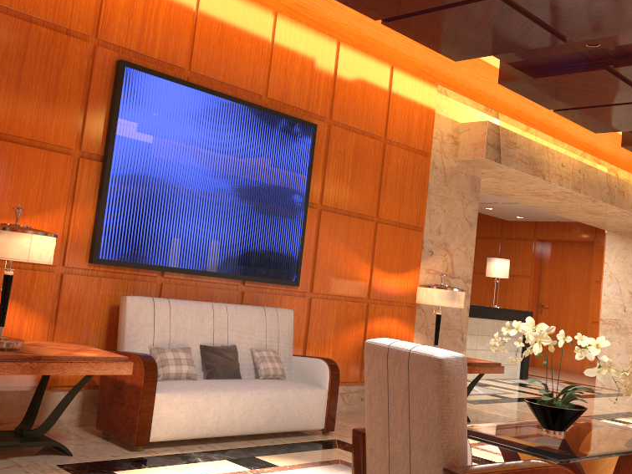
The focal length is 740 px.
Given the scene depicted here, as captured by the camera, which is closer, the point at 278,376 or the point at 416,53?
the point at 278,376

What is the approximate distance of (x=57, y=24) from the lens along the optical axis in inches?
193

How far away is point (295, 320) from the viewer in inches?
258

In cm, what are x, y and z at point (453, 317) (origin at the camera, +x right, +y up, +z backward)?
(154, -90, -836)

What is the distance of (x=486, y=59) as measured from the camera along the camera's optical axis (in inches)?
343

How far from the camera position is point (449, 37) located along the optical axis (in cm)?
601

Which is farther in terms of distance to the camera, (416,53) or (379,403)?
(416,53)

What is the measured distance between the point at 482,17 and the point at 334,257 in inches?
99.9

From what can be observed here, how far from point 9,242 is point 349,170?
369 centimetres

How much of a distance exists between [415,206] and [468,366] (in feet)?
5.79

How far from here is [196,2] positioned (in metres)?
5.72

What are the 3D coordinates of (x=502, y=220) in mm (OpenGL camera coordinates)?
(4093, 372, -16351)

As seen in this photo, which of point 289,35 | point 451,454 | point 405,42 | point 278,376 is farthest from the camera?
point 405,42

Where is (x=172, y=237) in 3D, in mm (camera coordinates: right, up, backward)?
(-1077, -5, -5553)

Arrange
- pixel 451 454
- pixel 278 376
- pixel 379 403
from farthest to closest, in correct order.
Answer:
1. pixel 278 376
2. pixel 379 403
3. pixel 451 454

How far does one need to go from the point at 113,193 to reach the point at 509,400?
20.6 feet

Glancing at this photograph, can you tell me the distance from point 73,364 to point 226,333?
1.63 metres

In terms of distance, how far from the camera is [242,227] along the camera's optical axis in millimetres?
6032

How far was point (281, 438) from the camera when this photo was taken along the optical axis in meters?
5.55

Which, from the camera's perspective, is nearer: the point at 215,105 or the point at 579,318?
the point at 215,105

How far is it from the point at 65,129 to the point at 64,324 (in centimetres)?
132

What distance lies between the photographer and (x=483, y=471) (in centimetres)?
255

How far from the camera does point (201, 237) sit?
18.8ft
